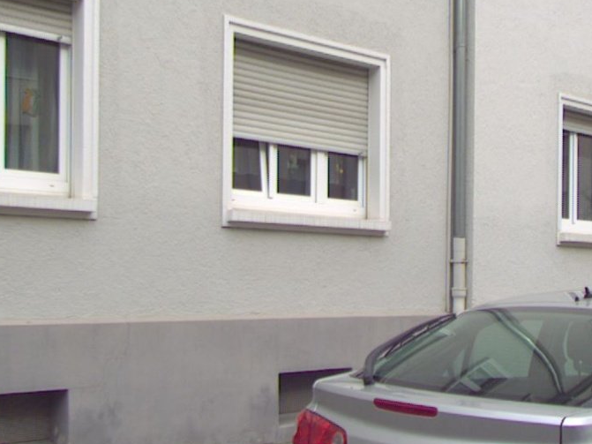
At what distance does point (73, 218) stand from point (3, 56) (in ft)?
3.79

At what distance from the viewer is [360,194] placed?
8.20m

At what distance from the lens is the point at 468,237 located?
862cm

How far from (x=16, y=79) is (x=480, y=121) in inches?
175

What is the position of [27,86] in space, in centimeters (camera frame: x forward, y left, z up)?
(640, 192, 92)

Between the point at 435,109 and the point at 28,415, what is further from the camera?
the point at 435,109

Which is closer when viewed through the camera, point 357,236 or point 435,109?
point 357,236

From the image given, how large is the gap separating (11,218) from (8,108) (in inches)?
36.4

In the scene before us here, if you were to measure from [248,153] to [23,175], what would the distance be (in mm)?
2109

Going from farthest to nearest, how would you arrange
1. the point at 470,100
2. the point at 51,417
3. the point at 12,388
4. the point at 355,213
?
the point at 470,100
the point at 355,213
the point at 51,417
the point at 12,388

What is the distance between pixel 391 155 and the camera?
8.19 meters

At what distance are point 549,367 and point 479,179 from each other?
4087 mm

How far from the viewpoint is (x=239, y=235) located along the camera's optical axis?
7.04 metres

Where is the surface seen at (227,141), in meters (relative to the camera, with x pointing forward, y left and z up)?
(7.00, 0.54, 0.61)

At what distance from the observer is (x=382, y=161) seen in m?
8.09

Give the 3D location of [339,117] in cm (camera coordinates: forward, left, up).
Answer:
(796, -39, 90)

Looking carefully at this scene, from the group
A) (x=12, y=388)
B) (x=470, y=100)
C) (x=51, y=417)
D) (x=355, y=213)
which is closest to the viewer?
(x=12, y=388)

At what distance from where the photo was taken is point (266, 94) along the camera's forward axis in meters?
7.49

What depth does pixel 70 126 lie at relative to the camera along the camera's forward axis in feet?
20.9

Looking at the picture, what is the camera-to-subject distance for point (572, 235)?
9527 mm

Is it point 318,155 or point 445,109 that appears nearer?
point 318,155

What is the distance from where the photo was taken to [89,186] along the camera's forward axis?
6247 millimetres

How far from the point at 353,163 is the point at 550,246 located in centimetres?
254
